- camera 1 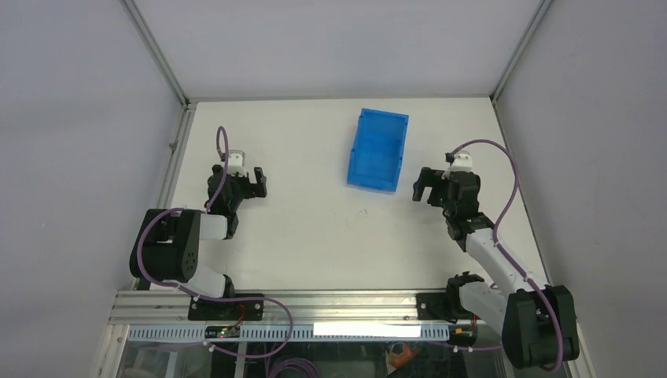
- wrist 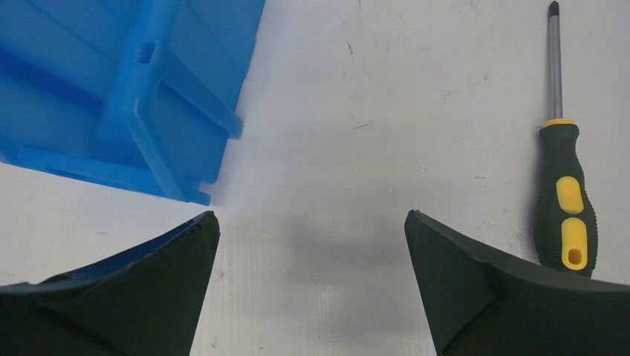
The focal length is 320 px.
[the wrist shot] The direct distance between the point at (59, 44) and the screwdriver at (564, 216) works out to 14.5 inches.
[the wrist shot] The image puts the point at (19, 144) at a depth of 9.0 inches.
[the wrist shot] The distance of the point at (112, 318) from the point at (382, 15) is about 10.7 inches.
